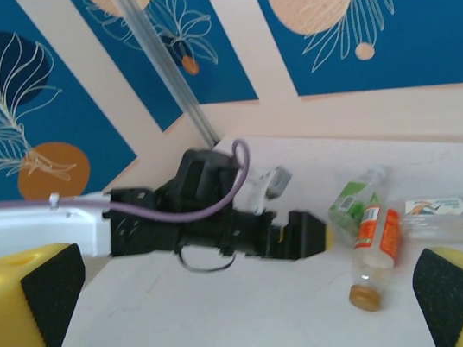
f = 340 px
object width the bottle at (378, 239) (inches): 2.3
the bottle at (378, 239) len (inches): 6.0
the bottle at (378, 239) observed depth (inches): 19.5
